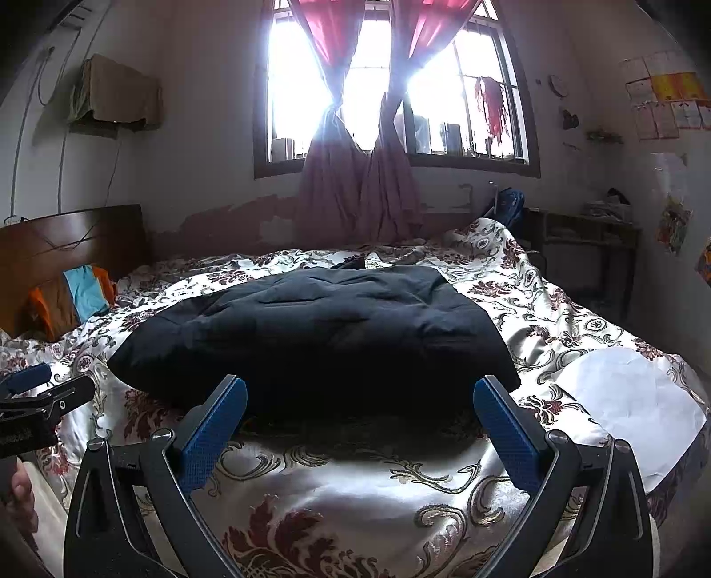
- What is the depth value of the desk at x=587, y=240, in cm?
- 111.9 centimeters
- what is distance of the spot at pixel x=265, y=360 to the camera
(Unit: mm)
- 256 millimeters
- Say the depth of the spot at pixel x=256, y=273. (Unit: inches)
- 36.0 inches
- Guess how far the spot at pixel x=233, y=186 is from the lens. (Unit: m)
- 1.372 meters
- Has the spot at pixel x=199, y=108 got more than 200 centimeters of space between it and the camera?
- no
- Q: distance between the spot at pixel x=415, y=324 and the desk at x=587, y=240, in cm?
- 155.3 centimeters
